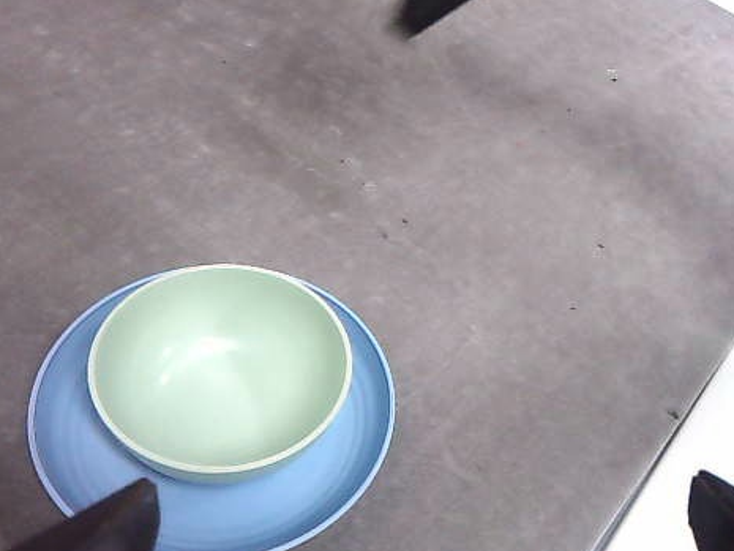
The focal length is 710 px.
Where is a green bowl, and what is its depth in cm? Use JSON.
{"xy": [220, 365], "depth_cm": 45.3}
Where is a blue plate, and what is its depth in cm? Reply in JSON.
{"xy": [217, 526], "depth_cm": 38.6}
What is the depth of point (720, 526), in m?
0.109
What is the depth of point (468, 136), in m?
0.656
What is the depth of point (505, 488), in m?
0.442
